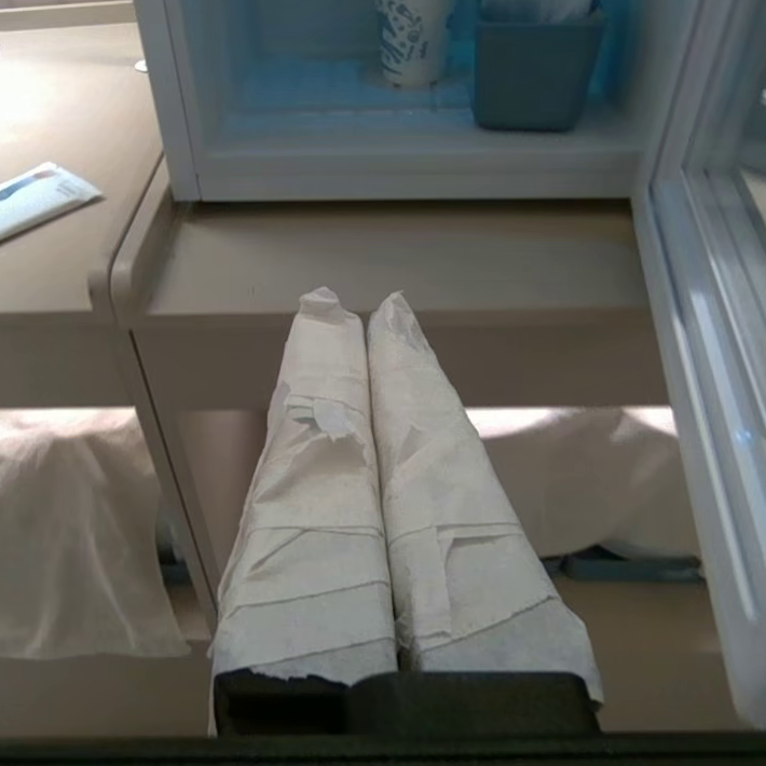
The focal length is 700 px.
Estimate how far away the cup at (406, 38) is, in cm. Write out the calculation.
True size ≈ 5.4 cm
Edges: (381, 38), (448, 38)
Apparent size = 448 − 381 = 67 px
Depth = focal length × true size / apparent size = 700 × 5.4 / 67 = 56.4 cm
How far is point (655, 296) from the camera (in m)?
0.40
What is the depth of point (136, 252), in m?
0.48
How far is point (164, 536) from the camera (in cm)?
85.4
